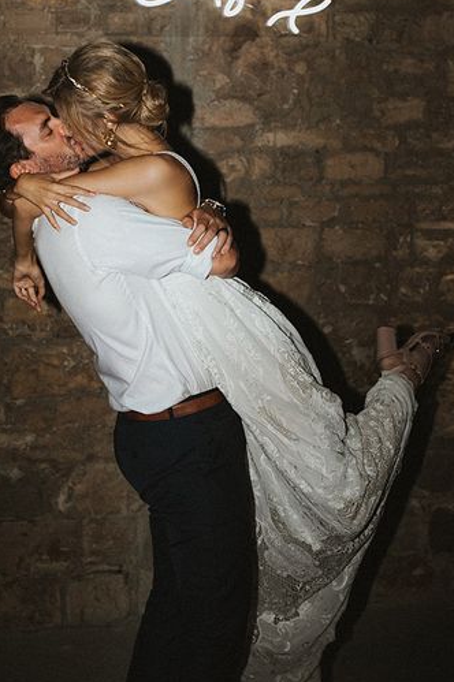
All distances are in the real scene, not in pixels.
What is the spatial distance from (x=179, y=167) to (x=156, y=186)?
9cm

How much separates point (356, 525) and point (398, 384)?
429 millimetres

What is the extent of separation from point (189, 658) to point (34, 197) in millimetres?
1246

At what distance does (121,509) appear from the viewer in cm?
429

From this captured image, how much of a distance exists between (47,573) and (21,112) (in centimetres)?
202

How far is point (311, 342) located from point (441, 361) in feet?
1.82

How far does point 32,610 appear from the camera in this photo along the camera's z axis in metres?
4.28

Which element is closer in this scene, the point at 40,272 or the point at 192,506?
the point at 192,506

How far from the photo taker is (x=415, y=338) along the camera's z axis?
3.44 metres

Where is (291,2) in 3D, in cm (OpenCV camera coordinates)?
(25, -130, 410)

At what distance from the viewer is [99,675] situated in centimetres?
400

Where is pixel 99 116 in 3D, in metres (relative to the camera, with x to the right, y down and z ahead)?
(-0.34, -0.60, 2.87)

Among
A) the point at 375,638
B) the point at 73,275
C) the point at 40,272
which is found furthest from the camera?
the point at 375,638

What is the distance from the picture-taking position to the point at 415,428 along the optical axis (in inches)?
180

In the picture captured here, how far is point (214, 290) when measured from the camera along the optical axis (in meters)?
2.91

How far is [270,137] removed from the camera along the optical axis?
4.18 m

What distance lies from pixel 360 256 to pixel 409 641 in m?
1.47

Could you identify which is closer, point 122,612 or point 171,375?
point 171,375

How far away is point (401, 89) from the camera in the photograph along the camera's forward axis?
429 cm

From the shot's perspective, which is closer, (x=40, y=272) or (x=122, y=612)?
(x=40, y=272)

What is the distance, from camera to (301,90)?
4.18 meters

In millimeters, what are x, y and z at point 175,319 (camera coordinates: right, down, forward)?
(-134, -59, 2862)

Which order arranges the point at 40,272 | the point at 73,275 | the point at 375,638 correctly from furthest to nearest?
the point at 375,638 > the point at 40,272 > the point at 73,275
